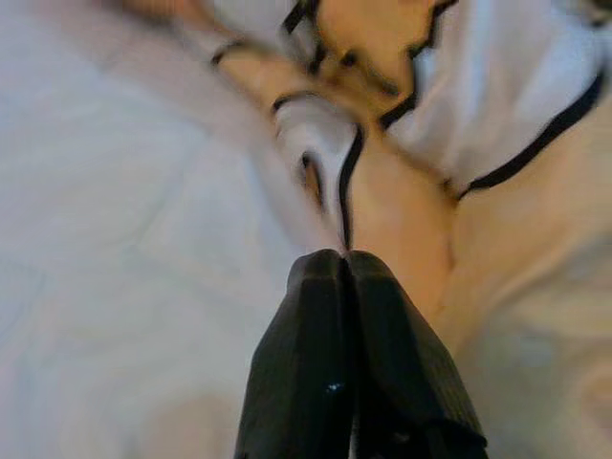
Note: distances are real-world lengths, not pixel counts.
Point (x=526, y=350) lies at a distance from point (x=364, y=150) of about eleven centimetres.
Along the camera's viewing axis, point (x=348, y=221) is eighteen centimetres out.
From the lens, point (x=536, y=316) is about eleven centimetres away.
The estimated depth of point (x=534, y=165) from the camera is thirteen centimetres.
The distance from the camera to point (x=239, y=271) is seventeen centimetres.
